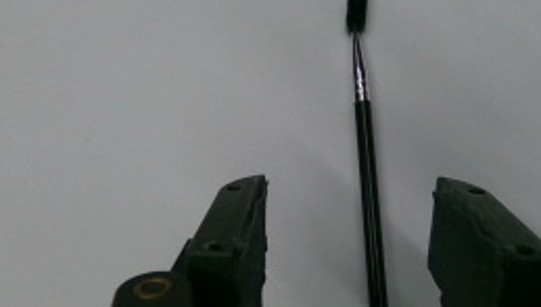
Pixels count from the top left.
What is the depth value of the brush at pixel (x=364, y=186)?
15.2cm

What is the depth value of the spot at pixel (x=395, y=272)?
14.3cm

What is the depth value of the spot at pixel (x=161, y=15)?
19.6cm

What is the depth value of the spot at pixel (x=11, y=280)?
16.8cm

